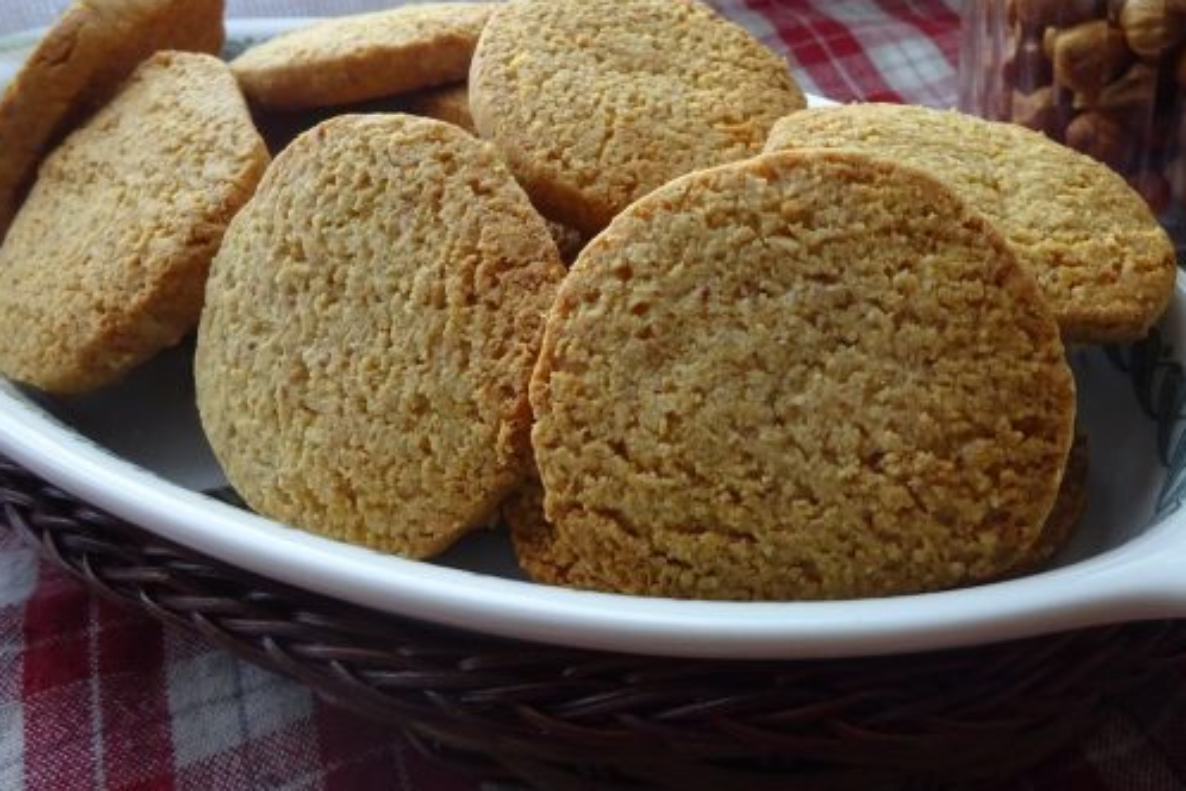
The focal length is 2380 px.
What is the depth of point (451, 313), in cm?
32.0
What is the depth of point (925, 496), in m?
0.300
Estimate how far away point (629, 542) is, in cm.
30.2
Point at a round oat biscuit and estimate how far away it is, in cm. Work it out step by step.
Pixel: (799, 391)
Opposite edges: (537, 420), (1065, 363)
Span in pixels = √((1065 − 537)² + (420 − 363)²) = 531 px
True span ≈ 6.8 cm
Depth = focal length × true span ÷ span in pixels = 2380 × 6.8 ÷ 531 = 30.5 cm
